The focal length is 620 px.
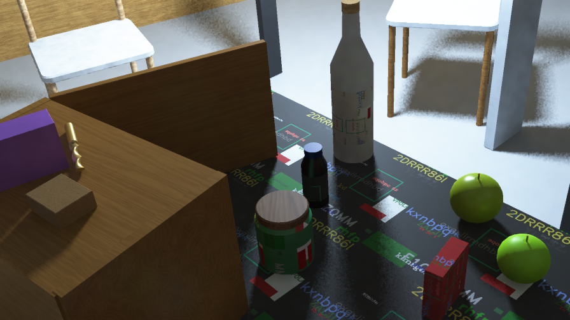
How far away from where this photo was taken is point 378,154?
118.5 cm

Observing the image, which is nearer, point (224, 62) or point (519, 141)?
point (224, 62)

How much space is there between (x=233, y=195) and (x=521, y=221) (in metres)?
0.484

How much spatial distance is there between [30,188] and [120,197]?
0.401ft

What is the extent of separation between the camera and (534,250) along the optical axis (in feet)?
2.810

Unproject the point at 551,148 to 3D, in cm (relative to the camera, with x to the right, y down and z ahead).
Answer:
(105.9, -4.7, 248.5)

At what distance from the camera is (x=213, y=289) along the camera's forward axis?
0.806 meters

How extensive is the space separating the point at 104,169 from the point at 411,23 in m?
1.932

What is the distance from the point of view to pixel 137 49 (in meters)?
2.464

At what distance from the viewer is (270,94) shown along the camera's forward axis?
112.6 cm

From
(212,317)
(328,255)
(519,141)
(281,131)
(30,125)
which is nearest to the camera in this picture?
(30,125)

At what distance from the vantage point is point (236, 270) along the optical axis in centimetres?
83.5

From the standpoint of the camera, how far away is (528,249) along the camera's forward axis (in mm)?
858

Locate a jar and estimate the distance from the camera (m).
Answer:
(284, 232), 0.891 m

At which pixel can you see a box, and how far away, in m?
(61,200), 0.697 m

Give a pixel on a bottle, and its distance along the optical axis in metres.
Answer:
(352, 91), 1.081 metres

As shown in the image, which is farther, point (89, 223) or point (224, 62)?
point (224, 62)

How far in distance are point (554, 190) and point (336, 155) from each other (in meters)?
1.404

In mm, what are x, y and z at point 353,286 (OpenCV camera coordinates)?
(100, 185, 912)

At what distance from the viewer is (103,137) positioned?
85.0 centimetres
